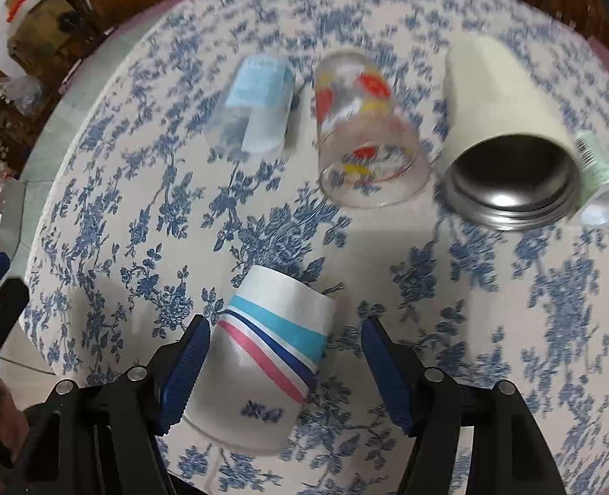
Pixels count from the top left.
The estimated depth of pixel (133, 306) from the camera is 19 cm.
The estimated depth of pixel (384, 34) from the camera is 23 cm.
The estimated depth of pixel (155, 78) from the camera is 29 cm.
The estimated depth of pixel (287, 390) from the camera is 11 cm.
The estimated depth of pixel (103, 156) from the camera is 27 cm.
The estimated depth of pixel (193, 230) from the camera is 20 cm.
